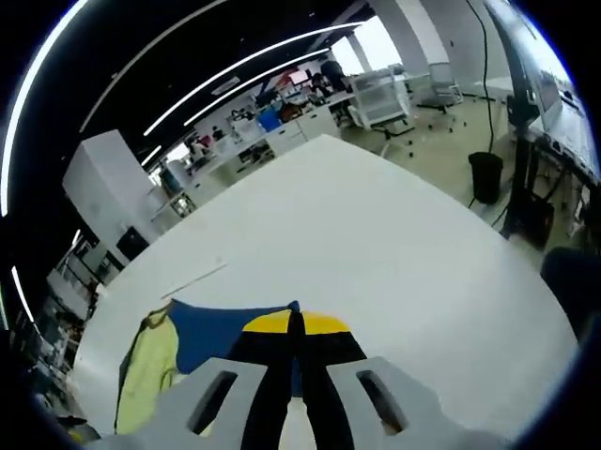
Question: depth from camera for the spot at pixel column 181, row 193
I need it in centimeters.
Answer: Approx. 213.4 centimeters

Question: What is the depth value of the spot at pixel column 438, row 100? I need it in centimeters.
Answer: Approx. 181.5 centimeters

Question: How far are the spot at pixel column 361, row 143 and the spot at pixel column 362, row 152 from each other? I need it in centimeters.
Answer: Approx. 225.3 centimeters

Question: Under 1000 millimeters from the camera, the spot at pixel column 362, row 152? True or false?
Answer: True

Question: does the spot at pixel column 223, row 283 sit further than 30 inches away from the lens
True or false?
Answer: False

